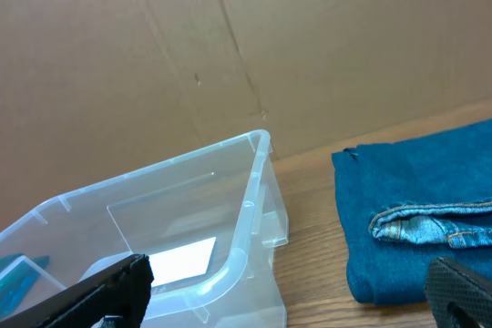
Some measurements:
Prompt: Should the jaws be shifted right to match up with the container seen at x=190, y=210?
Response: No

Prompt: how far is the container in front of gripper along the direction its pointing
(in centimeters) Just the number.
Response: 31.7

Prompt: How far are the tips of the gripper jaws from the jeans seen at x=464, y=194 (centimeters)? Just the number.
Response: 26.4

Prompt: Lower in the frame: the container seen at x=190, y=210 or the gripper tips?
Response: The gripper tips

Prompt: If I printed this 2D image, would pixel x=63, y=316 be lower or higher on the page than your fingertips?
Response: Lower

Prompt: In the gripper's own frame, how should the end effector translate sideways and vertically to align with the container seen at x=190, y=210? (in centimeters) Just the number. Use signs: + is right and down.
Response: -15.4, 18.9

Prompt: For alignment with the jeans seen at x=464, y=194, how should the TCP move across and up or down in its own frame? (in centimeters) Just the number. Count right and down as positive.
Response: 17.4, 7.9

